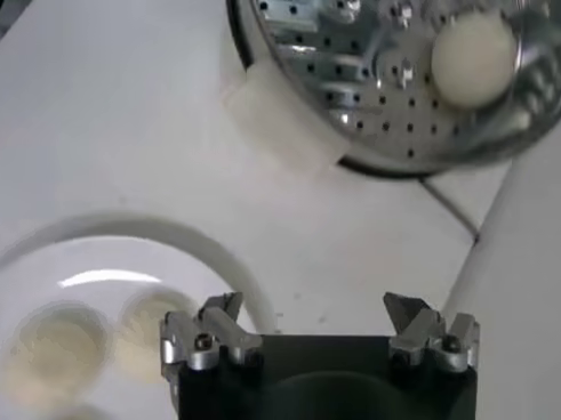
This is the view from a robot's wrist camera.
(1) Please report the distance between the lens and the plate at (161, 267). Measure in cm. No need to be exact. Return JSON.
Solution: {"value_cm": 40}
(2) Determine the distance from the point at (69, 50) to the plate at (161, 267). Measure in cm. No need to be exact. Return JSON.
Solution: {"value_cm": 25}
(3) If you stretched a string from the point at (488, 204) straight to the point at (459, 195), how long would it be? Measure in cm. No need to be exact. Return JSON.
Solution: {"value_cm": 5}
